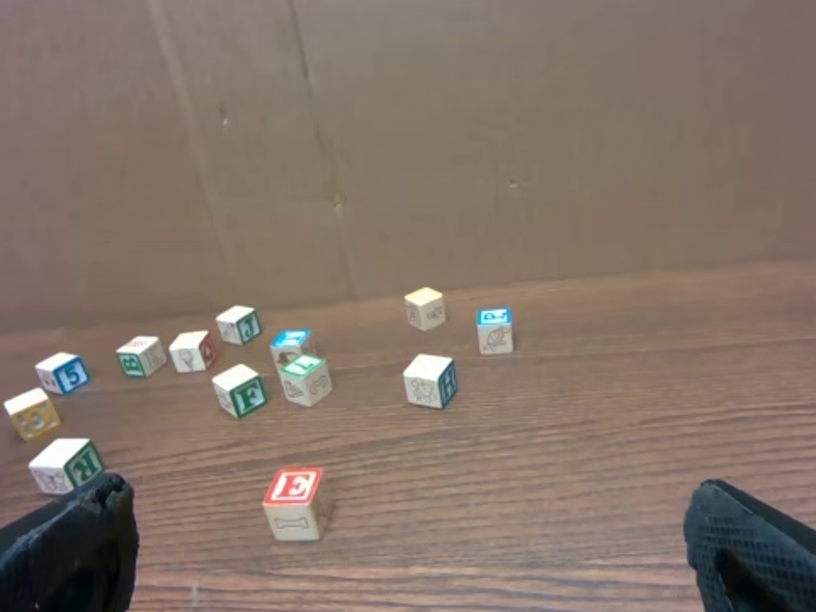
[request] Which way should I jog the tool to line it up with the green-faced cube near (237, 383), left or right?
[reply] left
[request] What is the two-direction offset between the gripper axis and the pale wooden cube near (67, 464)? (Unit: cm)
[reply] left 25.6 / down 19.5
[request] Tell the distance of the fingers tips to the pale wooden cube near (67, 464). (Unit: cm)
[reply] 39.8
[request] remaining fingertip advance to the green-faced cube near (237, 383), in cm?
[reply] 31.4
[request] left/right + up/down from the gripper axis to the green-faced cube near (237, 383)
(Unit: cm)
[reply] left 15.6 / down 17.8
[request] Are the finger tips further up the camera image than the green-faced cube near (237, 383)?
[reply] no
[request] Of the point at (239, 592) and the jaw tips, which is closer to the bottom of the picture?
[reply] the point at (239, 592)
